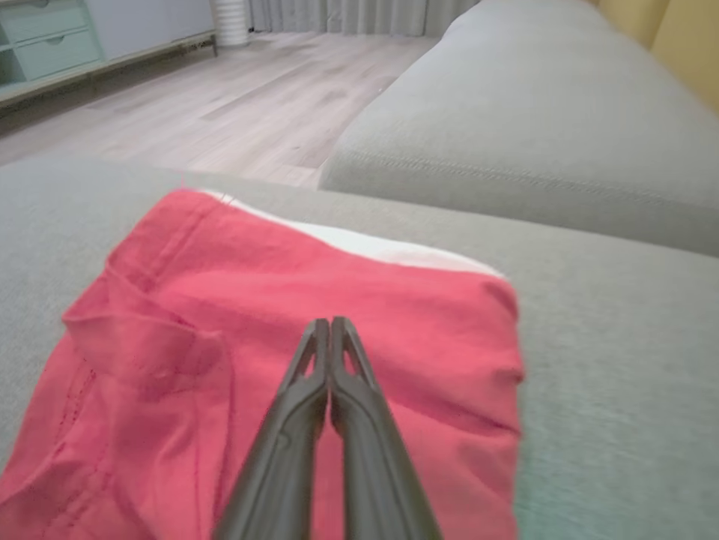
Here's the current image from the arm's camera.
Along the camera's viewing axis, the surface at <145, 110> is 180 centimetres out.
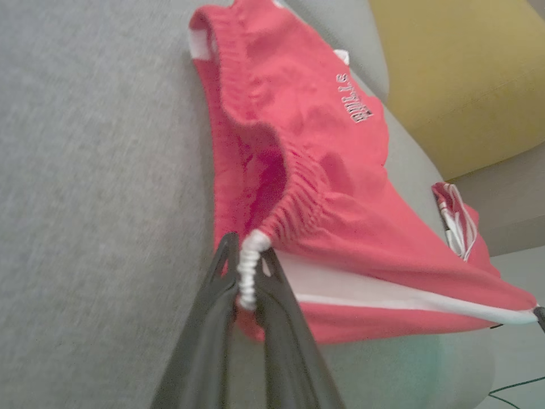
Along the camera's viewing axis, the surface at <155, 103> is 15 centimetres out.
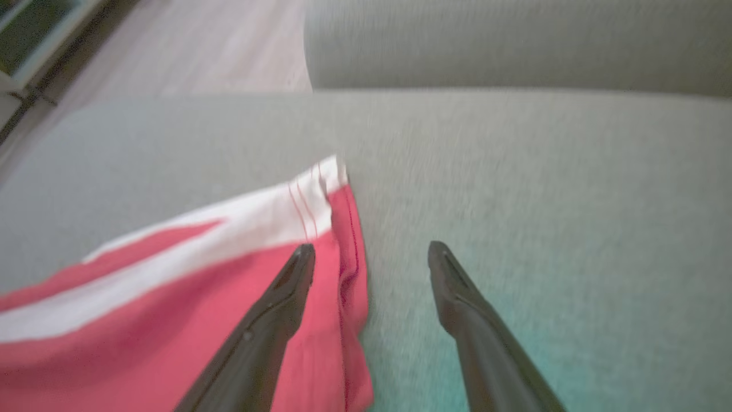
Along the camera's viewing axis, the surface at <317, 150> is 18 centimetres out.
